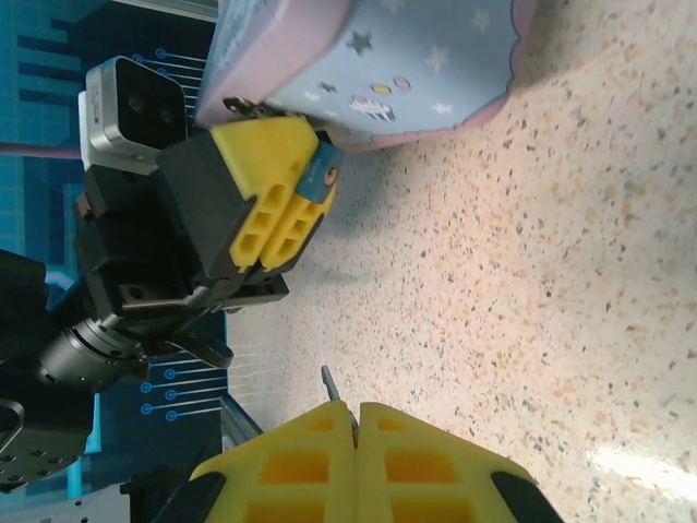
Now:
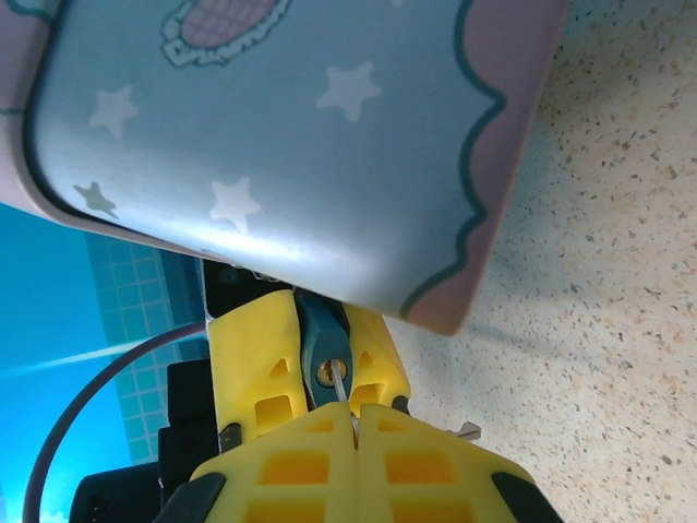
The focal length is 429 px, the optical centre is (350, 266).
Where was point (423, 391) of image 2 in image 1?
[275, 319]
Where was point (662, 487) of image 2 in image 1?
[419, 278]
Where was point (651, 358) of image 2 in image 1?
[420, 176]
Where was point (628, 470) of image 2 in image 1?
[403, 280]
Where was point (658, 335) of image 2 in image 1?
[424, 156]
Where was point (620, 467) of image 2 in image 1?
[398, 283]
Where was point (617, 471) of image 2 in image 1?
[397, 287]
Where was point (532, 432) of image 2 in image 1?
[349, 296]
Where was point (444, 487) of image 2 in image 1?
on the gripper
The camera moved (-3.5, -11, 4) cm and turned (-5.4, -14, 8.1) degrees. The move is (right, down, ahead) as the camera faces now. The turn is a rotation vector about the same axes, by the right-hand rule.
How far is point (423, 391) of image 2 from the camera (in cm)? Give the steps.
Match in image 1: (275, 319)
Lens distortion: small
Without the rotation = (275, 319) rotated by (5.4, 14, -8.1) degrees = (386, 280)
Disparity in y = 280 - 391 = -111 px
Pixels from centre = 280 - 266 = 14 px
Depth = (focal length * move down - pixels from centre * move ahead) / disparity = (429 * (-11) - 14 * 4) / (-111) = (-4719 - 56) / (-111) = -4775 / (-111) = 43.0 cm
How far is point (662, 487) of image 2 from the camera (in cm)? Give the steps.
Match in image 1: (419, 278)
Lens distortion: small
Without the rotation = (419, 278) rotated by (5.4, 14, -8.1) degrees = (532, 218)
Disparity in y = 218 - 487 = -269 px
Pixels from centre = 218 - 266 = -48 px
Depth = (focal length * move down - pixels from centre * move ahead) / disparity = (429 * (-11) - (-48) * 4) / (-269) = (-4719 - (-192)) / (-269) = -4527 / (-269) = 16.8 cm
